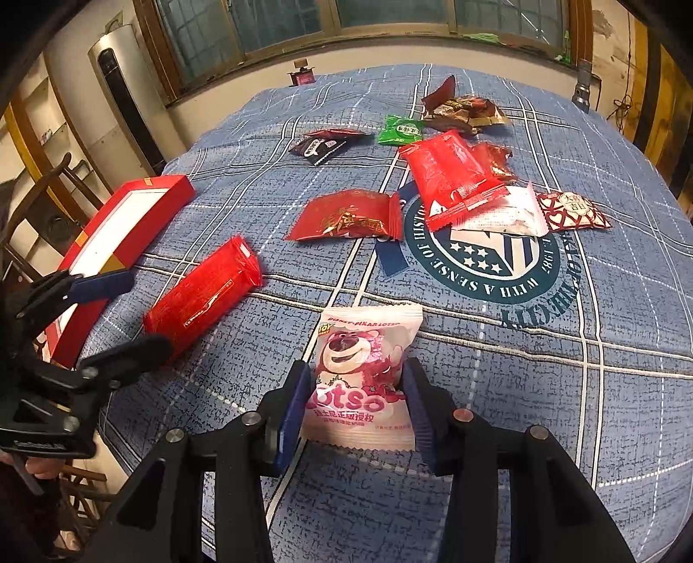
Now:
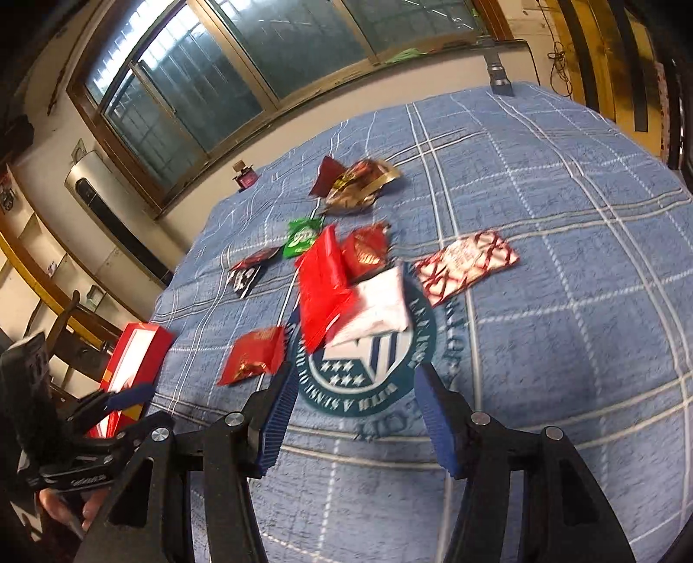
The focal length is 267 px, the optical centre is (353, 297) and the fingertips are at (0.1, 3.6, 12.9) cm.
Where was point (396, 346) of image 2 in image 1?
[531, 249]
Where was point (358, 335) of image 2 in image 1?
[493, 228]
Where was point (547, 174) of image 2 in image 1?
[620, 185]
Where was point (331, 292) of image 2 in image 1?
[473, 177]
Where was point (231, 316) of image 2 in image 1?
[295, 179]
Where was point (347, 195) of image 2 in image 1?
[461, 116]
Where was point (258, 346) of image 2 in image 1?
[366, 203]
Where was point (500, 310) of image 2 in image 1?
[599, 256]
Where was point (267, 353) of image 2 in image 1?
[381, 213]
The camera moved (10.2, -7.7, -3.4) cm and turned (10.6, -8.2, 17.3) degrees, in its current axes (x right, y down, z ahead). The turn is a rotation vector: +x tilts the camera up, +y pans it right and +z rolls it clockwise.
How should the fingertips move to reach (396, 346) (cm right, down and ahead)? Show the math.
In image 1: (531, 249)
Lens distortion: too large to triangulate
Estimated depth ~ 17.8 cm
Right of the camera = (x - centre x) * depth / focal length = (396 - 353) * 17.8 / 267 = 2.9 cm
Down from the camera = (y - centre y) * depth / focal length = (346 - 297) * 17.8 / 267 = 3.3 cm
Offset = (right, down, depth) - fingertips = (2.9, 3.3, 17.8) - (0.1, 3.6, 12.9) = (2.8, -0.3, 4.9) cm
Would closing now pinch that exact spot? no
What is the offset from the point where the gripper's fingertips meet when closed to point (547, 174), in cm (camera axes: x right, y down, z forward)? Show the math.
In image 1: (620, 185)
Lens distortion: too large to triangulate
Estimated depth ~ 19.2 cm
Right of the camera ~ 19.4 cm
Down from the camera ~ -12.3 cm
Offset = (right, down, depth) - fingertips = (19.4, -12.3, 19.2) - (0.1, 3.6, 12.9) = (19.3, -15.9, 6.3) cm
Would closing now pinch that exact spot? no
